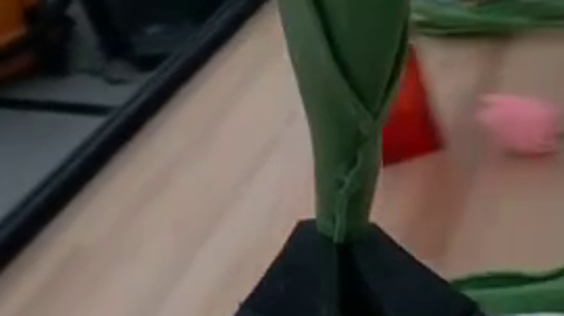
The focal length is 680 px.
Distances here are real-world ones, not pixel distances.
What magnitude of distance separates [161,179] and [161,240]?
2.57 inches

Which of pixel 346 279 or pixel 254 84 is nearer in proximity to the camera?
pixel 346 279

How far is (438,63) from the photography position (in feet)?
1.654

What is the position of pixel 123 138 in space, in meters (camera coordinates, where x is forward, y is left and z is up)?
(0.539, 0.126, 0.016)

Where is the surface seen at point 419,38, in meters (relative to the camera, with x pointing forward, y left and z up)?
(0.541, -0.111, 0.097)

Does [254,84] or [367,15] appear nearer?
[367,15]

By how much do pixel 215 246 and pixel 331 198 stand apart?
32.2 centimetres

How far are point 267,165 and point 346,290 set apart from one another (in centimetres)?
37.5

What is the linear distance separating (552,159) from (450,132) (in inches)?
2.70

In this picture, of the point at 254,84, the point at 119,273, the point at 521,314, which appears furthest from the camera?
the point at 254,84

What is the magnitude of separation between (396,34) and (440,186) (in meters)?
0.317

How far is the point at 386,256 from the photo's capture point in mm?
92

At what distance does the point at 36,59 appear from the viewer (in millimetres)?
2704

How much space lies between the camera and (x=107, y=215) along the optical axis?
473mm

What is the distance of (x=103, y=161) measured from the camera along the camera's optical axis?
0.521m

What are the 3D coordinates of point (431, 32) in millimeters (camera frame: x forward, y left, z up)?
(532, -119, 100)

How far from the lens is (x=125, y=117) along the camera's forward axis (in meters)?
0.543

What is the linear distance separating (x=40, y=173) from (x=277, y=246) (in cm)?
191.2

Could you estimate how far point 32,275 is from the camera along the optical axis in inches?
17.47

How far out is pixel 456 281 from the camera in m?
0.338

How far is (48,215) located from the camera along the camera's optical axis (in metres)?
0.483

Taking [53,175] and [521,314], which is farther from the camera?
[53,175]

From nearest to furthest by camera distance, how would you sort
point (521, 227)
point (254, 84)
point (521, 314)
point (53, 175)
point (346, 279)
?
point (346, 279) → point (521, 314) → point (521, 227) → point (53, 175) → point (254, 84)
